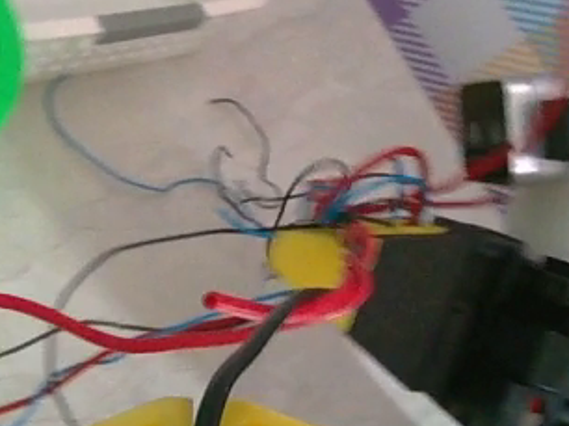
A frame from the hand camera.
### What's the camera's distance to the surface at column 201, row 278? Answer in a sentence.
The camera is 46.6 centimetres from the surface at column 201, row 278.

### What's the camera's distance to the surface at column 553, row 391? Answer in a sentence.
The camera is 24.8 centimetres from the surface at column 553, row 391.

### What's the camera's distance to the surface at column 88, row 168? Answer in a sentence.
The camera is 44.3 centimetres from the surface at column 88, row 168.

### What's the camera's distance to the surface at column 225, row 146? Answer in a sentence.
The camera is 52.4 centimetres from the surface at column 225, row 146.

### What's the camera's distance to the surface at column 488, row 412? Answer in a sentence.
The camera is 25.4 centimetres from the surface at column 488, row 412.

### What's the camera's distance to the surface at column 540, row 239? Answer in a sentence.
The camera is 28.7 centimetres from the surface at column 540, row 239.

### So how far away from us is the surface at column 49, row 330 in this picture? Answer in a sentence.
I'd estimate 38.9 centimetres.

